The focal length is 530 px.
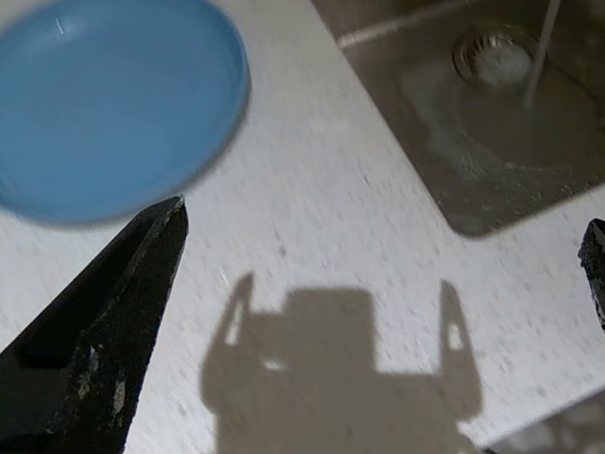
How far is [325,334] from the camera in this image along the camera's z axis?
28.9 centimetres

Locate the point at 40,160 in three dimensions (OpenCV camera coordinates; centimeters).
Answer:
(-17.2, -4.4, 36.2)

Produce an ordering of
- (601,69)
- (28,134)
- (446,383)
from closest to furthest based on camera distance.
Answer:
(446,383) → (28,134) → (601,69)

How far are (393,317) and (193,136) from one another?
179 mm

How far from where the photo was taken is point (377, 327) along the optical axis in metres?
0.287

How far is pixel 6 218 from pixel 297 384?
21.7 centimetres

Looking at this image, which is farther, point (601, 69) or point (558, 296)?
point (601, 69)

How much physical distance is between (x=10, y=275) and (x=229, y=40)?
20.7 cm

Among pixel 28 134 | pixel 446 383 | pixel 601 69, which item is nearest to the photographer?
pixel 446 383

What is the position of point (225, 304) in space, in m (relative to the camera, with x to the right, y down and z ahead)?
(-0.043, 0.044, 0.304)

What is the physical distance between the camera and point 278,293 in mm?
303

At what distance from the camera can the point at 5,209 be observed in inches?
12.73

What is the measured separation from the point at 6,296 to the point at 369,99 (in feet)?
0.851

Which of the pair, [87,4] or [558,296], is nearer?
[558,296]

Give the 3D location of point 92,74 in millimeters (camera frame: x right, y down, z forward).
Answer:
(-151, -110, 395)

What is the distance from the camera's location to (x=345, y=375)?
277 millimetres

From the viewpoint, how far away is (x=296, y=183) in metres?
0.337

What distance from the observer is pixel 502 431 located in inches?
10.06

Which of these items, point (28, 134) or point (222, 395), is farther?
point (28, 134)

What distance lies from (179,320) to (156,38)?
219 millimetres

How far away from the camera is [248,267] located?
0.313 metres

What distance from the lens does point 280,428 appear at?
269 mm

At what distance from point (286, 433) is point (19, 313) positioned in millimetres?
172
